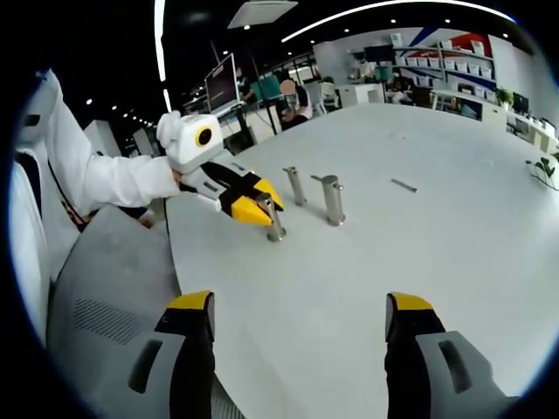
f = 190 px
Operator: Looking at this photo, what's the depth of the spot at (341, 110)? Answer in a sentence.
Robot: I'd estimate 86 cm.
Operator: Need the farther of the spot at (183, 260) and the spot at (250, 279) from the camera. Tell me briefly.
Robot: Farther: the spot at (183, 260)
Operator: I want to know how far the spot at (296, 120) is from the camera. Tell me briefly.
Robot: About 225 cm from the camera.
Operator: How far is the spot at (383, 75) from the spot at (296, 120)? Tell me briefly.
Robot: Roughly 260 cm.
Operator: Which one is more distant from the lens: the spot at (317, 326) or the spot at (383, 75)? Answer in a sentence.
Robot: I think the spot at (383, 75).
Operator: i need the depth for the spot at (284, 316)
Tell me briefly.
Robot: 16 cm from the camera.
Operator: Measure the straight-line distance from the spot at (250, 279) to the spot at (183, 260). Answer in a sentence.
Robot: It comes to 14 cm.
